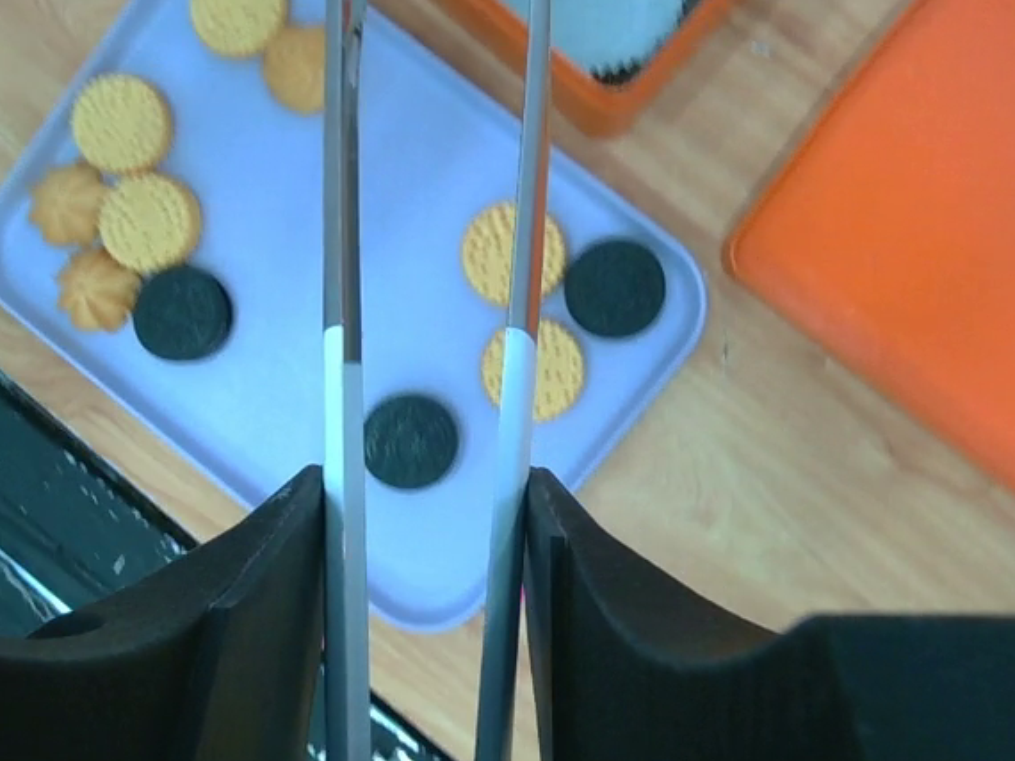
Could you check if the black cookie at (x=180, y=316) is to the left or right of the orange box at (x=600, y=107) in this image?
Left.
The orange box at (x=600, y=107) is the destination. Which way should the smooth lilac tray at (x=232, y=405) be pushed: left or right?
Right.
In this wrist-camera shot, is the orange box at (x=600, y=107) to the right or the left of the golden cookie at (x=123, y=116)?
Right.
